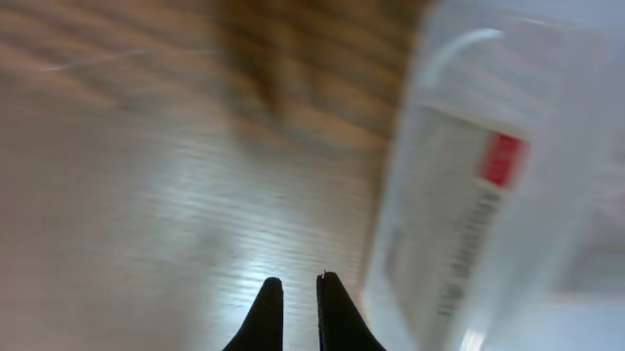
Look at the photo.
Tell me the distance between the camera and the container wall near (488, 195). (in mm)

The depth is 177mm.

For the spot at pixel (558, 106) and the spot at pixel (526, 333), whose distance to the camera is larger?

I'd go with the spot at pixel (526, 333).

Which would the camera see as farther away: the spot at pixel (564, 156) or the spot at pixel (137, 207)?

I think the spot at pixel (564, 156).

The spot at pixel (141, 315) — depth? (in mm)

167mm from the camera.

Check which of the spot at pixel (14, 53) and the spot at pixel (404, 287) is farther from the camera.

That's the spot at pixel (404, 287).

